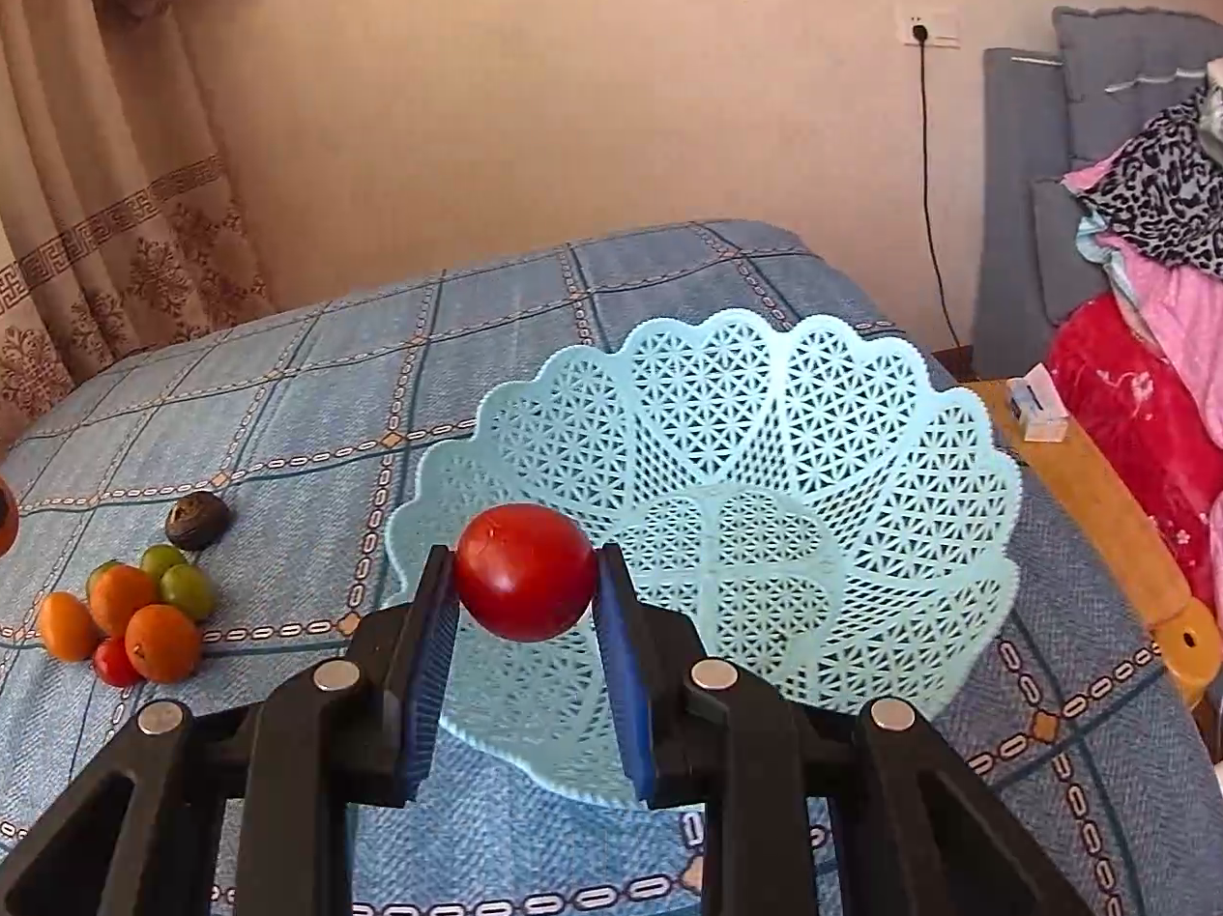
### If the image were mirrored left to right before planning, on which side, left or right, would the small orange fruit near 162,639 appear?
right

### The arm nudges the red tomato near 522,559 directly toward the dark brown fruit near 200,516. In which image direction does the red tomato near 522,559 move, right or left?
left

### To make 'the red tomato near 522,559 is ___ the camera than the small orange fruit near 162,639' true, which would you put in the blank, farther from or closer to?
closer to

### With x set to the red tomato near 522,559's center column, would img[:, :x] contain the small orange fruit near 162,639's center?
yes

